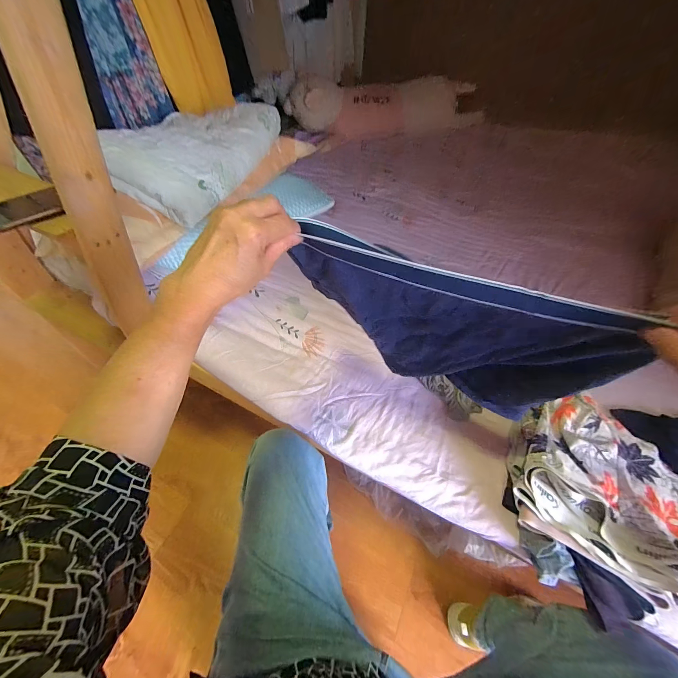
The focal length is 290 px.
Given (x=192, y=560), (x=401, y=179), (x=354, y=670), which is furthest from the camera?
(x=401, y=179)

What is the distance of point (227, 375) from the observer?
58.1cm

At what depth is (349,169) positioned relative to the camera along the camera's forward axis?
4.121 ft

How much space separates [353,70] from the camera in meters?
1.55

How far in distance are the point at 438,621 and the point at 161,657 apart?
651mm

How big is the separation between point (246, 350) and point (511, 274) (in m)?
0.80

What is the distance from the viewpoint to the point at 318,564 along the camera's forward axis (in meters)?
0.43

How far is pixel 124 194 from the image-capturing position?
0.58 meters

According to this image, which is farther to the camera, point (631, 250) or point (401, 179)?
point (401, 179)

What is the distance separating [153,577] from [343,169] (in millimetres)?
1522

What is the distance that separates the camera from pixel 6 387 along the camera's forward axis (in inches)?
42.42

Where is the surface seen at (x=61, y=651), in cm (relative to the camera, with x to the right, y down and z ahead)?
(-14.2, 15.9, 14.9)

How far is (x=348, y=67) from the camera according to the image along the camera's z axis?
151.7cm

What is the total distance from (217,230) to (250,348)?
1.361 feet

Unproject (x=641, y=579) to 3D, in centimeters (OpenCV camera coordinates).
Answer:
(38.2, 30.4, 36.8)

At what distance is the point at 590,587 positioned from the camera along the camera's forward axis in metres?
0.39

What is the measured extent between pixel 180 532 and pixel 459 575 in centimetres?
75.9

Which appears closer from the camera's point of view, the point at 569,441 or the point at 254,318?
the point at 569,441

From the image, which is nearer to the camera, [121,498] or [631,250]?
[121,498]

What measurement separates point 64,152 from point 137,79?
704 mm

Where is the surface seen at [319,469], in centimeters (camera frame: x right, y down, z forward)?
(-3.5, 23.9, 53.4)

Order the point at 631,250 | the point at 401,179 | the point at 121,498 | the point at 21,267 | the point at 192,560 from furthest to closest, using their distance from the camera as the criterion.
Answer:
1. the point at 401,179
2. the point at 631,250
3. the point at 192,560
4. the point at 21,267
5. the point at 121,498

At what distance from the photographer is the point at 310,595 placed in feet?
1.31
